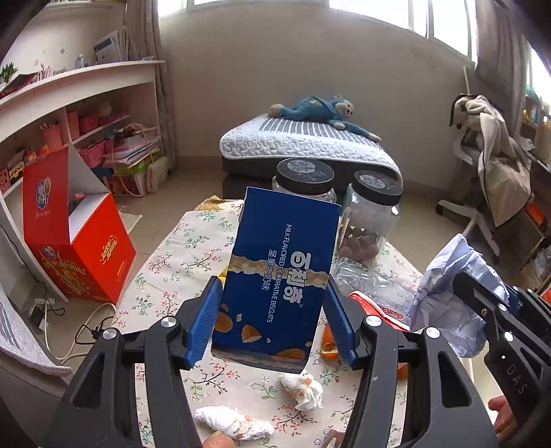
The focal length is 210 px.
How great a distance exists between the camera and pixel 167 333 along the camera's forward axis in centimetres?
6.7

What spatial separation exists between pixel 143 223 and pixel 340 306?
0.989m

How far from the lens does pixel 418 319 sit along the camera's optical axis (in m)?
0.122

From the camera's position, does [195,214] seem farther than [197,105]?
No

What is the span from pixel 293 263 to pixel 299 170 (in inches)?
9.52

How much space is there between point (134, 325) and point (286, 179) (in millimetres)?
331

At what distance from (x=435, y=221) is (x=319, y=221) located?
1.269 meters

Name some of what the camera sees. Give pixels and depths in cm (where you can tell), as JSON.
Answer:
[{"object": "blue biscuit box", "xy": [281, 272], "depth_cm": 10.7}, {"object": "crushed plastic bottle", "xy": [372, 283], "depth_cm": 30.0}, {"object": "open red carton", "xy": [79, 238]}, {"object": "flowered table", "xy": [193, 255], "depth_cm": 38.8}, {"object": "red wrapper", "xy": [377, 310]}, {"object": "blue paper", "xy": [448, 293], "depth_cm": 11.2}]

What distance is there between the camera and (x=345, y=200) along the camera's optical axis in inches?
14.70

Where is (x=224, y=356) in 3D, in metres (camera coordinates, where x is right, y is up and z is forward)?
(-0.028, -0.076, 0.107)

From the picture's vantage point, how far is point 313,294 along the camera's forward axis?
0.342ft

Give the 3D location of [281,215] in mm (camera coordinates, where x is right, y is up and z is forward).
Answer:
(5, 7, 113)

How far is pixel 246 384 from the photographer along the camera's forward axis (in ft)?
0.718

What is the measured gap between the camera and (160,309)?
293 mm

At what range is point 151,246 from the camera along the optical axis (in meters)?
0.752

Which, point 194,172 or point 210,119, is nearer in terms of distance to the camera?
point 210,119

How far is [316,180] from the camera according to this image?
0.981 feet

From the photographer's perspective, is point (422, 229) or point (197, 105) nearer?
point (422, 229)
